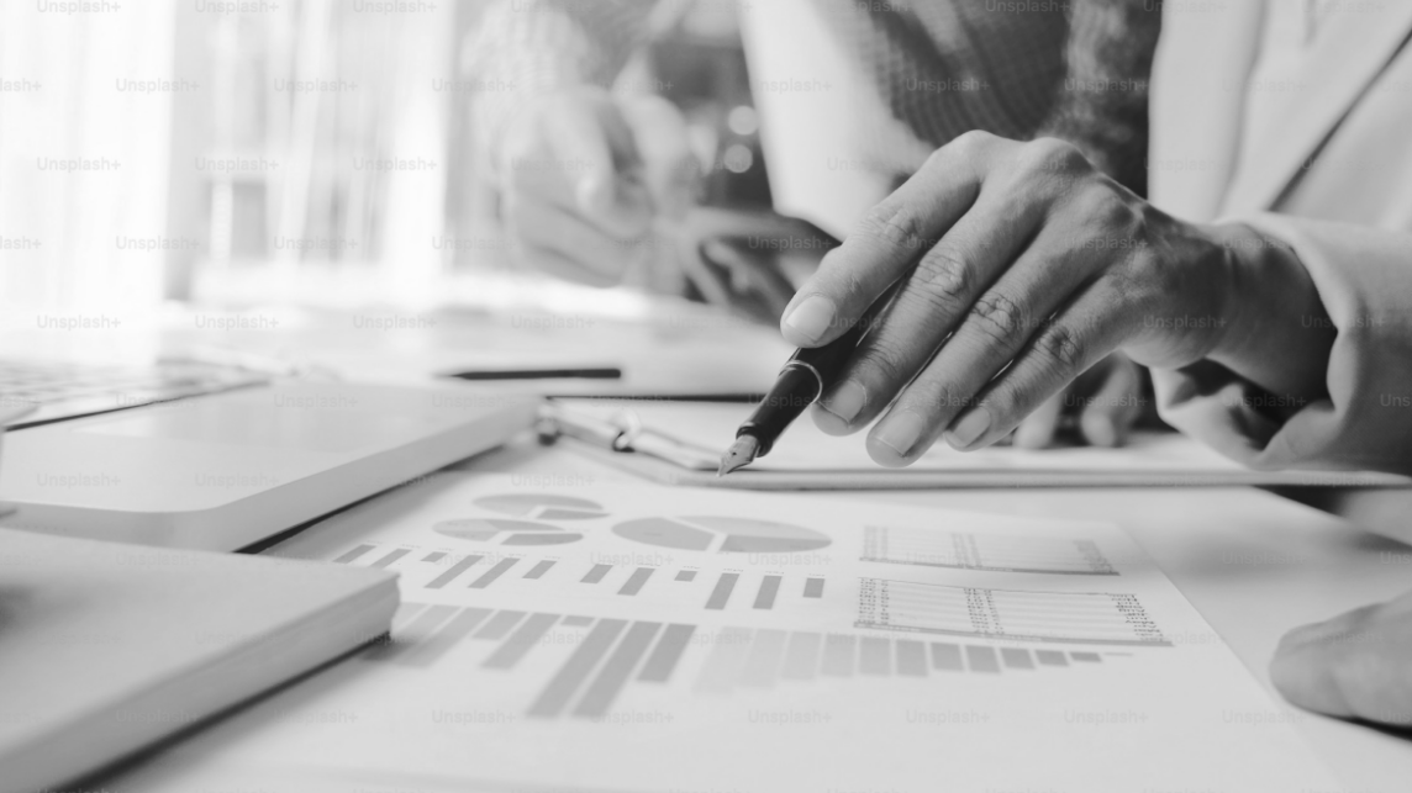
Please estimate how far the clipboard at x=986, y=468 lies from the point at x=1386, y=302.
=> 13.3 centimetres
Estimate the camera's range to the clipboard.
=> 41.0 centimetres
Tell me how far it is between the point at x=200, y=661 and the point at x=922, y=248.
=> 19.6 centimetres
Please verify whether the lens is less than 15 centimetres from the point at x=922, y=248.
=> no
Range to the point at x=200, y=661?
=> 18.4 centimetres
